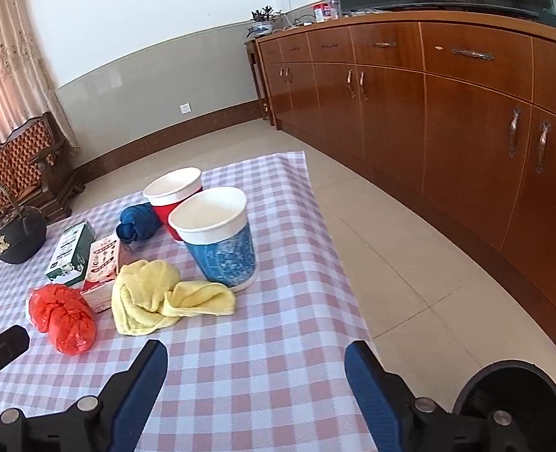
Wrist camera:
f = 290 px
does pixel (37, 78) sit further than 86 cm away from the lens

yes

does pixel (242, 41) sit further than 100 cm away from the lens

yes

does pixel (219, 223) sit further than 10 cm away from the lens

yes

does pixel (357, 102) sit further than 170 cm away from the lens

no

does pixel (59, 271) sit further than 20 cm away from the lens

yes

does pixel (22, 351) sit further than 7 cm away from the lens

yes

